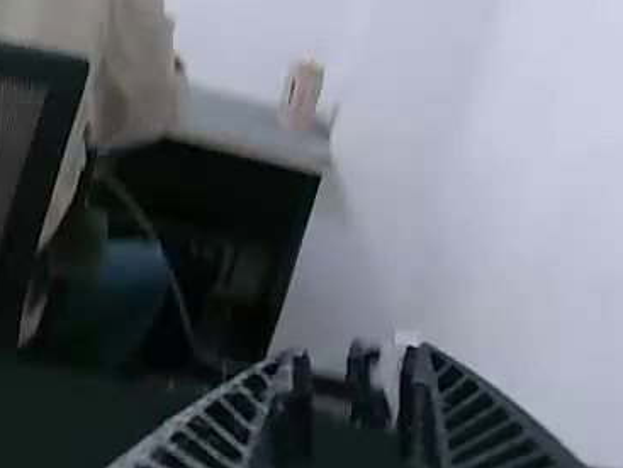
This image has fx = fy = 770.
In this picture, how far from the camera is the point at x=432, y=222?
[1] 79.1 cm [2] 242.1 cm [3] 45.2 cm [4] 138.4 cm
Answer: [4]
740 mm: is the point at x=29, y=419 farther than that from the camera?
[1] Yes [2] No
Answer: [2]
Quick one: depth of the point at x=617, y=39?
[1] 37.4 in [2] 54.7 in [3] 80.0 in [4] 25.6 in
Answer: [1]
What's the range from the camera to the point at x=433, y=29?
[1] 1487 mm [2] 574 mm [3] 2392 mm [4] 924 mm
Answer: [1]
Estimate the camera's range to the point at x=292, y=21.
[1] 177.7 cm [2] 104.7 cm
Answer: [1]
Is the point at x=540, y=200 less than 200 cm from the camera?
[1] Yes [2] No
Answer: [1]
